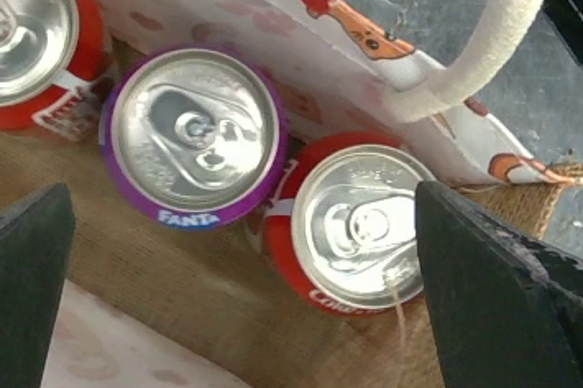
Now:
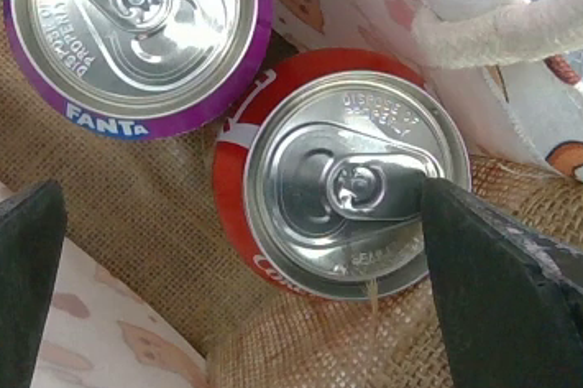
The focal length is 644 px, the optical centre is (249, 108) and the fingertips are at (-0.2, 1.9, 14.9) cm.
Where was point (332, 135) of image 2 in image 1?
[345, 193]
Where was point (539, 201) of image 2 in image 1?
[493, 205]
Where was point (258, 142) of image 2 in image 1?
[297, 209]
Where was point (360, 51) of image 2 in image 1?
[352, 132]
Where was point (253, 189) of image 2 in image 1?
[300, 244]
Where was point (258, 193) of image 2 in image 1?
[304, 245]
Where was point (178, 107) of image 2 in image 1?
[237, 197]
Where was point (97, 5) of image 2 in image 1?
[171, 139]
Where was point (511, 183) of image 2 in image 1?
[475, 199]
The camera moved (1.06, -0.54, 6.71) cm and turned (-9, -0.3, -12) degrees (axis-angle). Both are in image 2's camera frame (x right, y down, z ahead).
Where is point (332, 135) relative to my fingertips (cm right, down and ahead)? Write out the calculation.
In image 1: (345, 193)
Lens distortion: small
Corrected for the turn = (345, 193) rotated by (9, 0.3, 12) degrees = (338, 110)
Disparity in y = 110 - 135 = -25 px
Pixels from centre = 110 - 108 = 2 px
Depth = (focal length * move down - pixels from centre * move ahead) / disparity = (644 * (-0.54) - 2 * 6.71) / (-25) = (-347.76 - 13.42) / (-25) = -361.18 / (-25) = 14.4 cm
Right of the camera = (x - centre x) * depth / focal length = (332 - 249) * 14.4 / 644 = 1.9 cm
Down from the camera = (y - centre y) * depth / focal length = (135 - 108) * 14.4 / 644 = 0.6 cm
Offset = (right, down, depth) - fingertips = (1.9, 0.6, 14.4) - (-0.2, 1.9, 14.9) = (2.1, -1.3, -0.5) cm
Between the fingers? maybe
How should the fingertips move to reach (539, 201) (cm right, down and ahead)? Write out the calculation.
In image 1: (493, 205)
Lens distortion: small
Corrected for the turn = (493, 205) rotated by (9, 0.3, 12) degrees = (478, 152)
Disparity in x = 478 - 539 = -61 px
Pixels from centre = 478 - 249 = 229 px
Depth = (focal length * move right - pixels from centre * move ahead) / disparity = (644 * 1.06 - 229 * 6.71) / (-61) = (682.64 - 1536.59) / (-61) = -853.95 / (-61) = 14.0 cm
Right of the camera = (x - centre x) * depth / focal length = (539 - 249) * 14.0 / 644 = 6.3 cm
Down from the camera = (y - centre y) * depth / focal length = (201 - 108) * 14.0 / 644 = 2.0 cm
Offset = (right, down, depth) - fingertips = (6.3, 2.0, 14.0) - (-0.2, 1.9, 14.9) = (6.5, 0.1, -0.9) cm
Between the fingers? no
